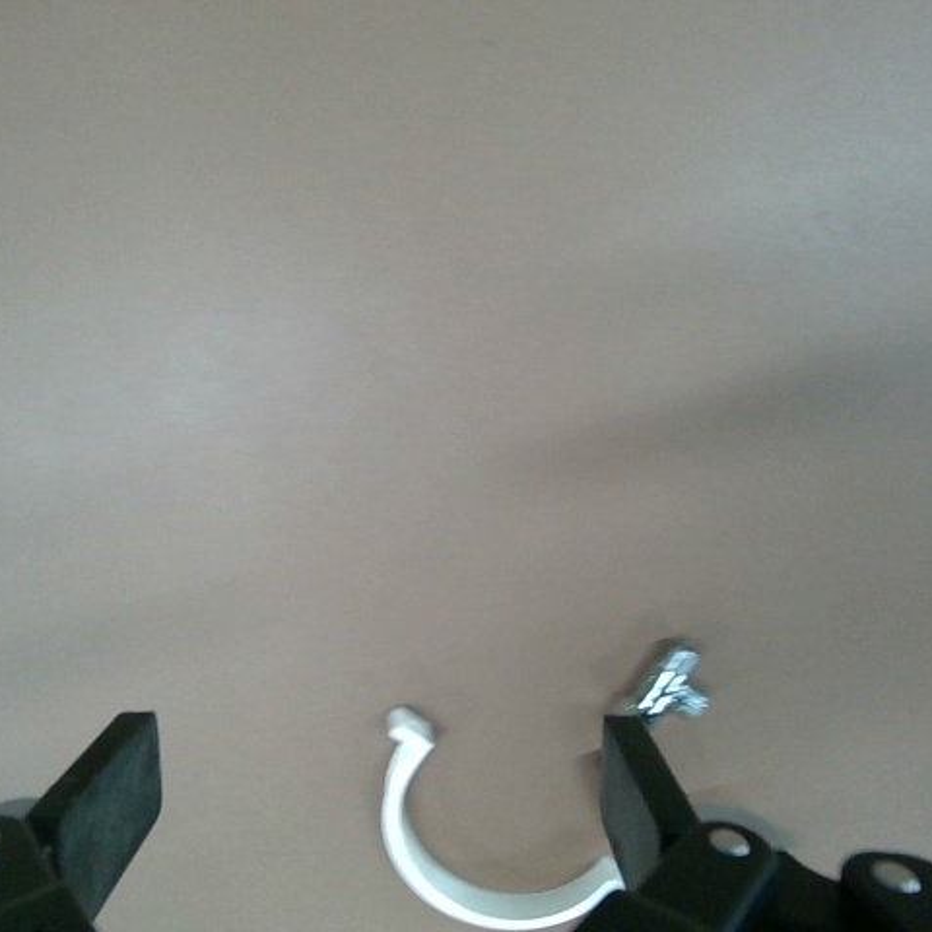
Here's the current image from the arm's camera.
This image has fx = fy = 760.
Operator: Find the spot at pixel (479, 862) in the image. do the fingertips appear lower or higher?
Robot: higher
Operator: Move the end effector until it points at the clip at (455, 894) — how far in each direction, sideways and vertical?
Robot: right: 2.8 cm, then down: 24.8 cm
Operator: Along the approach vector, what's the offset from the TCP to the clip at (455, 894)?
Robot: 31.7 cm
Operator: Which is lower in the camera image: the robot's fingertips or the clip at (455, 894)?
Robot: the clip at (455, 894)
